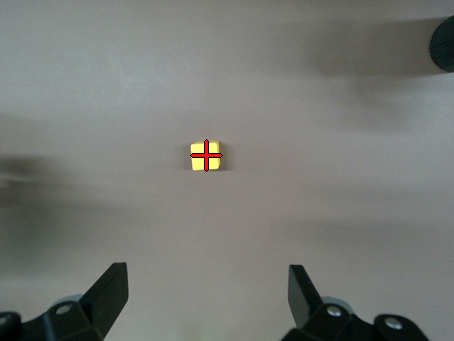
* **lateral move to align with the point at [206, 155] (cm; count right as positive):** -2.8
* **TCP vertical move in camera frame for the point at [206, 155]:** up
